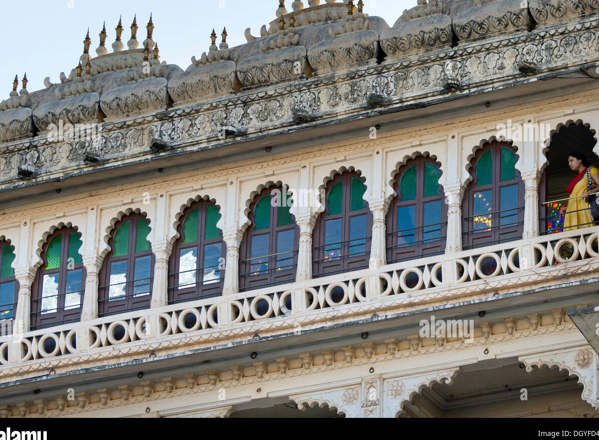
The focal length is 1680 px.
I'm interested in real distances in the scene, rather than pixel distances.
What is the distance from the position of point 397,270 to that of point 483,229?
105cm

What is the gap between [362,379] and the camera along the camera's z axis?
18483 mm

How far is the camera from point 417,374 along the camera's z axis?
18.2 m

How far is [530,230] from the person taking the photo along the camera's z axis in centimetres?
1819

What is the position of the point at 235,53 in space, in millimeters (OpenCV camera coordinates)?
(-803, -2084, 21065)

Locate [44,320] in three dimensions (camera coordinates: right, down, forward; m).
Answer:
(-3.12, 1.23, 20.62)

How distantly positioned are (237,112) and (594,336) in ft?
22.8

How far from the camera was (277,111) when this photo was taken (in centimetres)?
1995

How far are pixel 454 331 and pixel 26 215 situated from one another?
6092 millimetres

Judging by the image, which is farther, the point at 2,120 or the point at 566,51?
the point at 2,120

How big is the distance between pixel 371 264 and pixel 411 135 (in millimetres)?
1610

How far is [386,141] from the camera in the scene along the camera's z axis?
1941 centimetres

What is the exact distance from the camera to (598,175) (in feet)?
60.1

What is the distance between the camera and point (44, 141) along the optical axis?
69.7ft

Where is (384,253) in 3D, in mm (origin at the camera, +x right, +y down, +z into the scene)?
(953, 379, 18922)

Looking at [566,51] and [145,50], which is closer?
[566,51]

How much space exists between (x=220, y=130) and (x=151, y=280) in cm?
198

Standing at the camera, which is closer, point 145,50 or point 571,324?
point 571,324

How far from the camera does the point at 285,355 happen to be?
61.7ft

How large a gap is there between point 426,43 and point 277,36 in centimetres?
212

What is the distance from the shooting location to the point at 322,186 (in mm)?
19610
